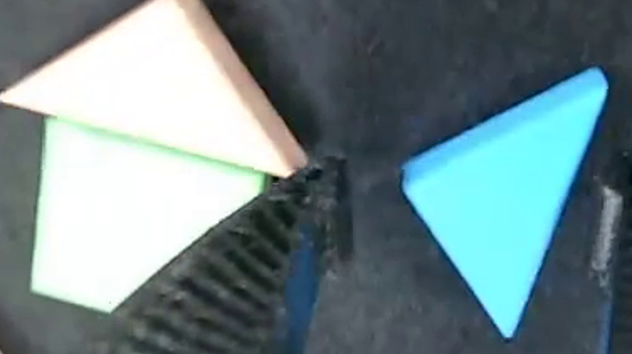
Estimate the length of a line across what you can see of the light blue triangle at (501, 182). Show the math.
True span ≈ 2.3 cm
Edge pixels: (424, 152), (562, 207)
Span in the image = √((562 - 424)² + (207 - 152)²) = 149 px
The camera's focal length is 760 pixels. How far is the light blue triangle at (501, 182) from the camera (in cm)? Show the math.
Distance from the camera = focal length × true span / span in the image = 760 × 2.3 / 149 = 11.7 cm
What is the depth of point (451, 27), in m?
0.117
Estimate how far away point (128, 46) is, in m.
0.115
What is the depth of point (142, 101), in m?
0.118
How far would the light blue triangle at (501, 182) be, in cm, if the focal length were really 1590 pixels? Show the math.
Distance from the camera = focal length × true span / span in the image = 1590 × 2.3 / 149 = 24.5 cm
